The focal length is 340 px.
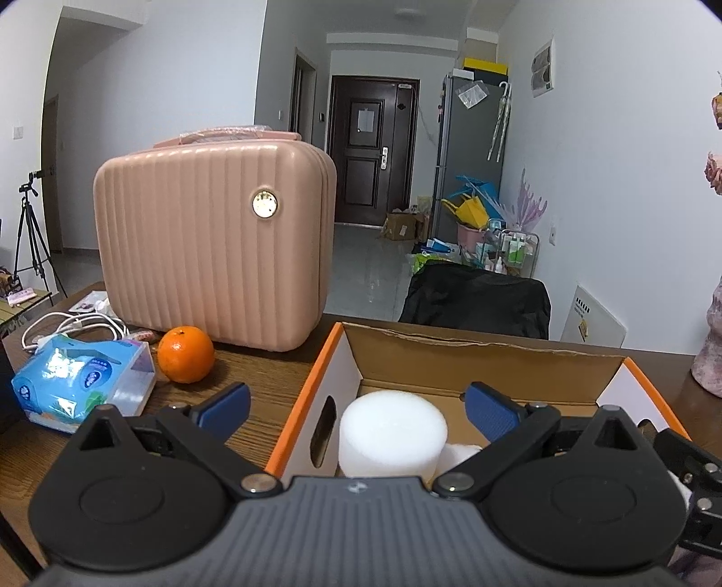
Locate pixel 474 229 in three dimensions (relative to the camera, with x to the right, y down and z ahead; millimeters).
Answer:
(826, -526, 2297)

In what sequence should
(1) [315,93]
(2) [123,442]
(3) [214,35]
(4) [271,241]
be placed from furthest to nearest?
(1) [315,93]
(3) [214,35]
(4) [271,241]
(2) [123,442]

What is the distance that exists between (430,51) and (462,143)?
2119 millimetres

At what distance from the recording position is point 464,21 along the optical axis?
244.9 cm

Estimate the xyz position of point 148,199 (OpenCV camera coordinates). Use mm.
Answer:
(-230, -112, 304)

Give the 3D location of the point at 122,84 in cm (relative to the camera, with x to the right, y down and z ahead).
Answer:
(-219.9, -202.8, 205.3)

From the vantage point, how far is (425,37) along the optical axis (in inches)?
124.54

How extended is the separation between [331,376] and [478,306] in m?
0.922

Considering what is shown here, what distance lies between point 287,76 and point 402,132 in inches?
74.26

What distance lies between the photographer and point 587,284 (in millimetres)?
1156

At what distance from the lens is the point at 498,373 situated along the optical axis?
0.317 metres

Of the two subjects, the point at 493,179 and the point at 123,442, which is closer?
the point at 123,442

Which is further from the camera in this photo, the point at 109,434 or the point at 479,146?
the point at 479,146

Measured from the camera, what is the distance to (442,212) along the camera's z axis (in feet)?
8.919

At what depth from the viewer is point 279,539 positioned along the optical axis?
44mm

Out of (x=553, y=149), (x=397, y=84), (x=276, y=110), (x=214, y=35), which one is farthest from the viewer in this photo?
(x=397, y=84)

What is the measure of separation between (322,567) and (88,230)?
4.042m

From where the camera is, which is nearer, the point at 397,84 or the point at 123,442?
the point at 123,442

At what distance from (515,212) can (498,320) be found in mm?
1431

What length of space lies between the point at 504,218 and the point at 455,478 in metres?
2.272

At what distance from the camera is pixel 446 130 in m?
2.435

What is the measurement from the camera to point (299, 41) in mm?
2557

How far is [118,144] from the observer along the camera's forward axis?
2.308m
